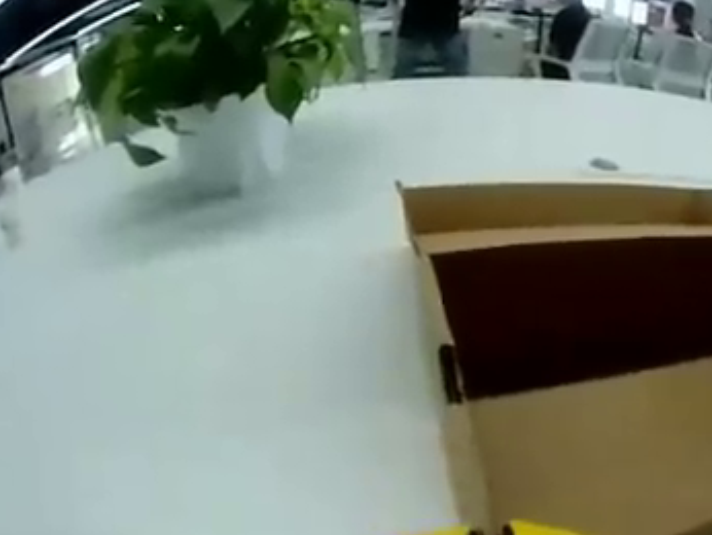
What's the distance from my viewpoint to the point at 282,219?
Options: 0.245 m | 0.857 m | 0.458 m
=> 0.458 m
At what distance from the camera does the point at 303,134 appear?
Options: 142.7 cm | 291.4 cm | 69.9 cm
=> 69.9 cm
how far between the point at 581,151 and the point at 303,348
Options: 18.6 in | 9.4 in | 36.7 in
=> 18.6 in
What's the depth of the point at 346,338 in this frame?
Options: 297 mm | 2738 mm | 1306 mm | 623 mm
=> 297 mm
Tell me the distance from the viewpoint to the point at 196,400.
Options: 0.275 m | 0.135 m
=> 0.275 m
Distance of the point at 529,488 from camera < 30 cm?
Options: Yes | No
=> Yes
